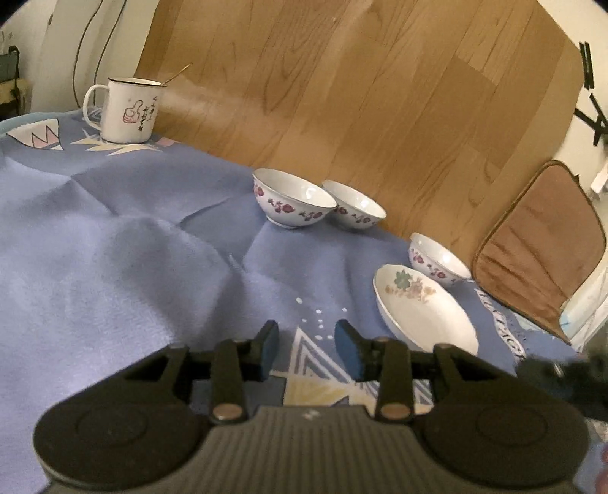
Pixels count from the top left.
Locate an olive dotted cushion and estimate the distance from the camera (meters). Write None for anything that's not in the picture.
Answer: None
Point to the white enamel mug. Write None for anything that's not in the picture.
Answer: (129, 110)
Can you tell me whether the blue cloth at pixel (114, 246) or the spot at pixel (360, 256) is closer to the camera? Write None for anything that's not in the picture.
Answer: the blue cloth at pixel (114, 246)
